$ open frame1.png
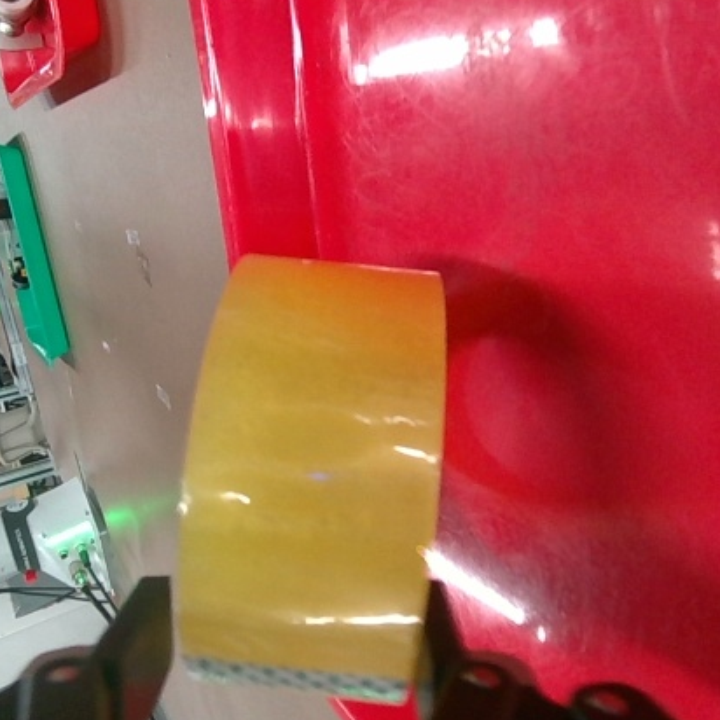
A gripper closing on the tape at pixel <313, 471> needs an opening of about 4.6 cm.
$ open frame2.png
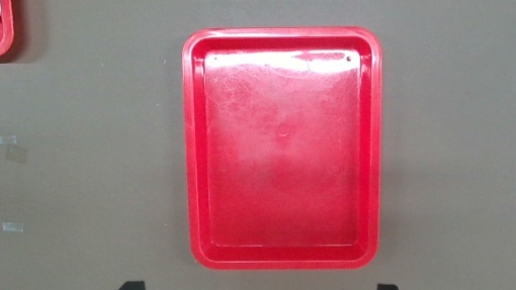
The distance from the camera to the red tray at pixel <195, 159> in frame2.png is 53.5 cm.
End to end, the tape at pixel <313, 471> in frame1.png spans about 8.7 cm.
